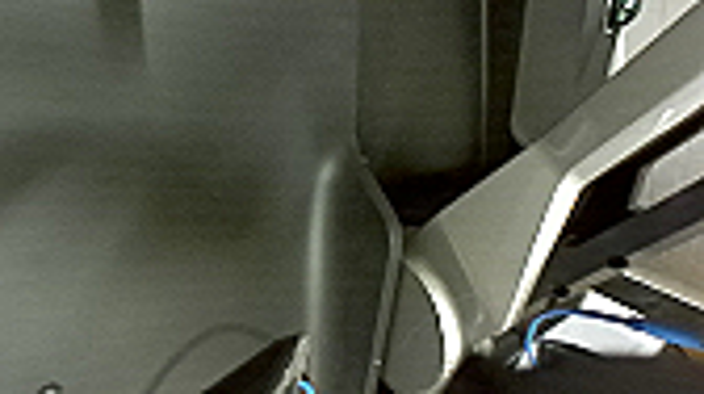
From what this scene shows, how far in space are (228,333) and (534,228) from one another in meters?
0.182

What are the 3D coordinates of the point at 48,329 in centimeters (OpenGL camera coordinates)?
(-13.4, -5.5, -16.9)

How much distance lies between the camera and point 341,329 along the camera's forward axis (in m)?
0.265

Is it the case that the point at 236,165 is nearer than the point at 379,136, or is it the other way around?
the point at 236,165

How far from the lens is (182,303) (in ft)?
0.670

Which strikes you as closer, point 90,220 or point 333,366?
point 90,220

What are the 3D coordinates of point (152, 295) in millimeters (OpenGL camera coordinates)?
(-100, -46, -194)

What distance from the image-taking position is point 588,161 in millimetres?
178

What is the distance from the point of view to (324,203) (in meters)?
0.239

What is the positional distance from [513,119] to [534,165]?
0.615 feet

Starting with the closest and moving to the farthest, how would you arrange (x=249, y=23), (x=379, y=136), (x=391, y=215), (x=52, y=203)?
(x=52, y=203), (x=249, y=23), (x=391, y=215), (x=379, y=136)

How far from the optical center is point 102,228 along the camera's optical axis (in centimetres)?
17.3

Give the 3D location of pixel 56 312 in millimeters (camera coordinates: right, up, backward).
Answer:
(-131, -48, -169)

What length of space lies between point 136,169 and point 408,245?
0.162 m

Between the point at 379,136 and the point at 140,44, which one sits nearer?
the point at 140,44

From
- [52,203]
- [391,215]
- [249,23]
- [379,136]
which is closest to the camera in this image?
[52,203]

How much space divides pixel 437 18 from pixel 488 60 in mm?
68

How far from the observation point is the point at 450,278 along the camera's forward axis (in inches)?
8.84

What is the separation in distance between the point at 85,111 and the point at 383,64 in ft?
0.701

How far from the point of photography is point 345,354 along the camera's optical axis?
0.271 m

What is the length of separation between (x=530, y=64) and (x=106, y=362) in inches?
15.61

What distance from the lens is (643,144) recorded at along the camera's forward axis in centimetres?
16.9

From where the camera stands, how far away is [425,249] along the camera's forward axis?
0.236m
